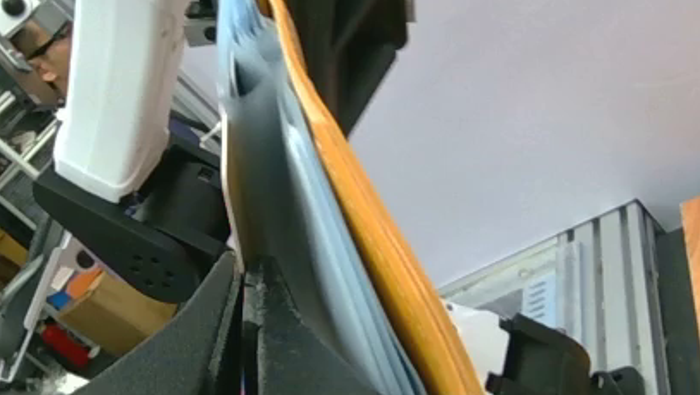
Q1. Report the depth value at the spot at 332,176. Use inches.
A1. 4.8

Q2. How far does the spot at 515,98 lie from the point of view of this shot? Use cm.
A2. 72.9

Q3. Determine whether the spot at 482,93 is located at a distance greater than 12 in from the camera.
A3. yes

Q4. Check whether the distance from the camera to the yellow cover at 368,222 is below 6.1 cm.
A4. no

